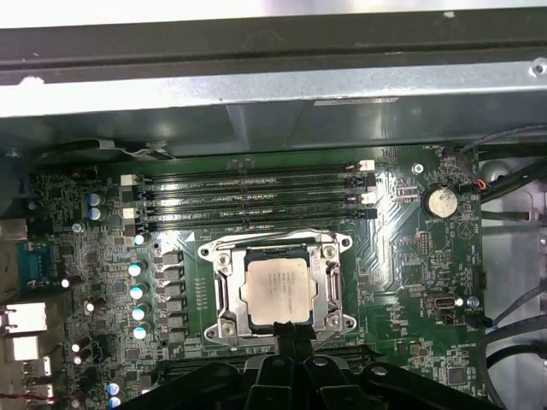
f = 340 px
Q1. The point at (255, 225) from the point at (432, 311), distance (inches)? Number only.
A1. 5.4

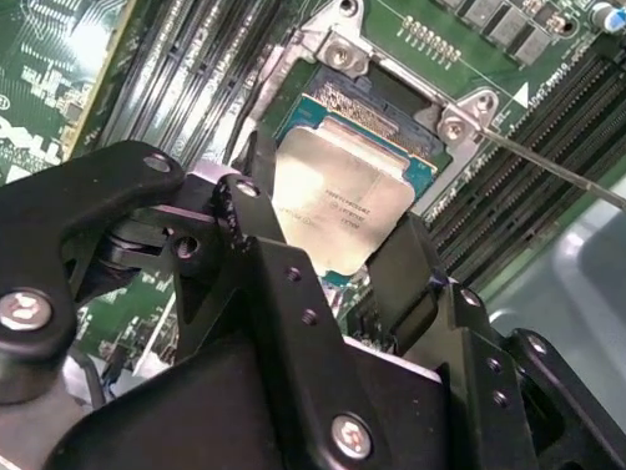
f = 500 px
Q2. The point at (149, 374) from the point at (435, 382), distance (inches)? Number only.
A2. 7.2

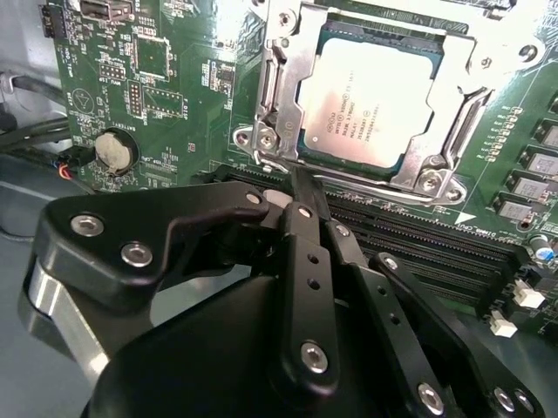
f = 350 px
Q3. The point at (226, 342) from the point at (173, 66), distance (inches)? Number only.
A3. 5.0

